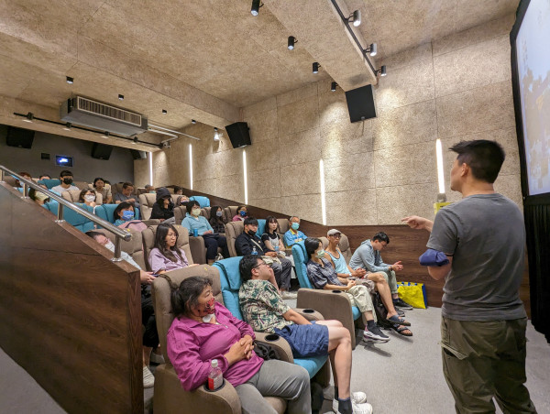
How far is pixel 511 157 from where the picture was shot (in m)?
3.68

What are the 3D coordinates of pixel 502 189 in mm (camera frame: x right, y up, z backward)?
(3083, 242, -3701)

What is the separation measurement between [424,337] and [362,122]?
3.53 m

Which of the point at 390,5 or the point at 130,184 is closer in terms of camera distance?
the point at 390,5

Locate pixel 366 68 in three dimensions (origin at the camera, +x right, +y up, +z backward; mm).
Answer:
(1419, 2160, -4254)

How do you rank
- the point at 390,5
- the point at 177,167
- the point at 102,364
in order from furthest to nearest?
1. the point at 177,167
2. the point at 390,5
3. the point at 102,364

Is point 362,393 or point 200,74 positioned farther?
point 200,74

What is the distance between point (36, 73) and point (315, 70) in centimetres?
494

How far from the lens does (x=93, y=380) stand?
1.57 metres

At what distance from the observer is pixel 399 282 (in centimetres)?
415

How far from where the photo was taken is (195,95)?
5613 mm

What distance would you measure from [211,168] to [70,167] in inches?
175

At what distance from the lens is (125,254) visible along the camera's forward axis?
101 inches

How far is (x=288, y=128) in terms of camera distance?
580 cm

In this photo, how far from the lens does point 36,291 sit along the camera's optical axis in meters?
2.01

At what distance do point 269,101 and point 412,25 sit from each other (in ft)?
9.91

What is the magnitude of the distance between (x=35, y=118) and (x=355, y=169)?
7.01 metres

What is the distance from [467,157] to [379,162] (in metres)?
3.62

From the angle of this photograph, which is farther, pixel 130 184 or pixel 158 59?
pixel 130 184

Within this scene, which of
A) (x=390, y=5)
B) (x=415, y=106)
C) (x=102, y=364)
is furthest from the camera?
(x=415, y=106)

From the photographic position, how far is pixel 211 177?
7180 mm

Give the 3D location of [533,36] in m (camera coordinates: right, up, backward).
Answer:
(2.40, 1.59, -2.54)

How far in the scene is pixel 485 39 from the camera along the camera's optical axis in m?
3.87
